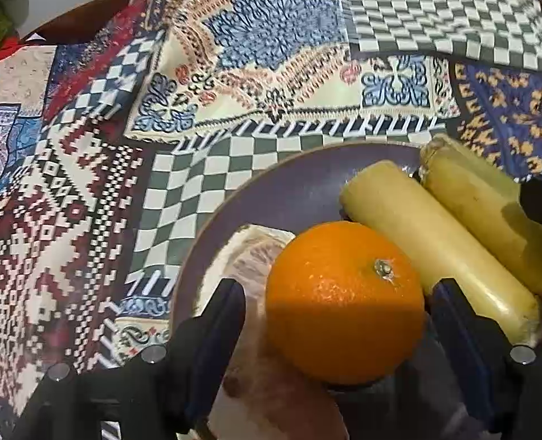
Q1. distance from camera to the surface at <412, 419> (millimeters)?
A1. roughly 127 mm

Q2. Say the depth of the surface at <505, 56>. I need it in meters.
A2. roughly 0.217 m

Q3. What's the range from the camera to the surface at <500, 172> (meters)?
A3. roughly 0.136 m

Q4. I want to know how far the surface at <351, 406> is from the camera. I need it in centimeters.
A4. roughly 13.4 cm

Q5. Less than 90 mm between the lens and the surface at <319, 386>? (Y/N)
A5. N

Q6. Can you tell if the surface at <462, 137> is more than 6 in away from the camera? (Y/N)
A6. Y

